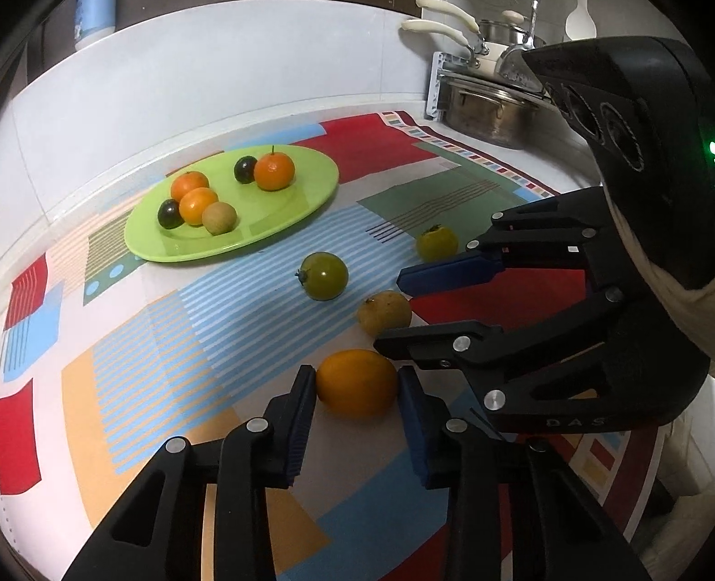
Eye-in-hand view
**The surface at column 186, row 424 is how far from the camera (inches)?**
The camera is 4.3 inches from the surface at column 186, row 424.

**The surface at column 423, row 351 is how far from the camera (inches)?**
The camera is 4.4 inches from the surface at column 423, row 351.

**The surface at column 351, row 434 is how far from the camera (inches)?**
The camera is 4.5 inches from the surface at column 351, row 434.

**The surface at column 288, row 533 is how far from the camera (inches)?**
The camera is 3.2 inches from the surface at column 288, row 533.

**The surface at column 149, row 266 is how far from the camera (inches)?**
The camera is 7.3 inches from the surface at column 149, row 266.

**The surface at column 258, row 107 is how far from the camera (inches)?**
The camera is 12.9 inches from the surface at column 258, row 107.

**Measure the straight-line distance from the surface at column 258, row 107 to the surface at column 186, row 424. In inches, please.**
I get 15.9 inches.

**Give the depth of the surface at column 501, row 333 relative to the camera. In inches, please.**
Around 3.5 inches.

